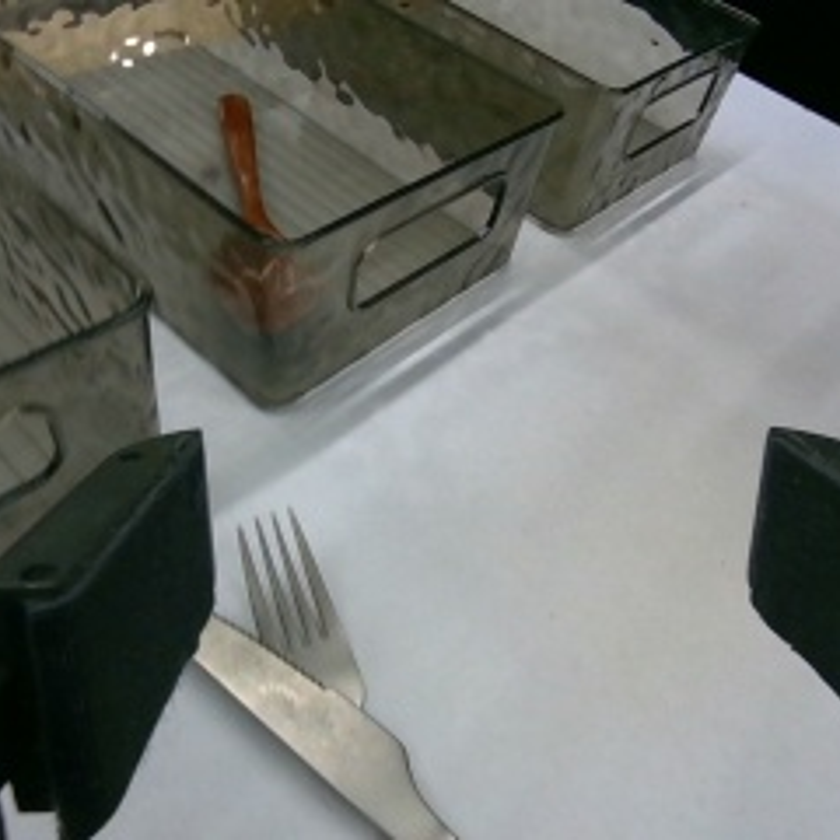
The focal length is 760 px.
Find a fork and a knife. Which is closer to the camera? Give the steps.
Fork: at (295, 621), depth: about 22.8 cm
Knife: at (355, 754), depth: about 20.4 cm
Comparison: 20.4 < 22.8
Closer to the camera: knife
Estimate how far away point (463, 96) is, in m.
0.329
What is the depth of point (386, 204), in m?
0.240
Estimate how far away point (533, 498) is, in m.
0.273
